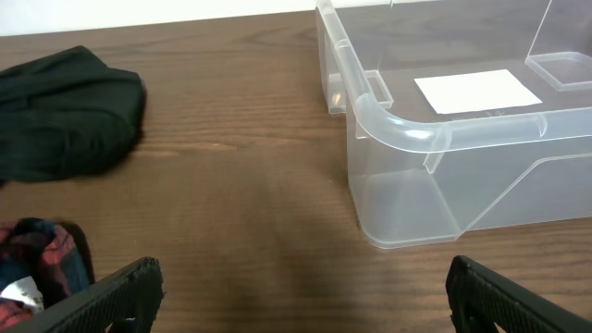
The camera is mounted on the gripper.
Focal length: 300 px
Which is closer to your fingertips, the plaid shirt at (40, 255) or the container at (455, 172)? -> The container
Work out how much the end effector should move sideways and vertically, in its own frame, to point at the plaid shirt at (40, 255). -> Left: 195 mm, then down: 88 mm
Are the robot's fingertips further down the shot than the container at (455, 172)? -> Yes
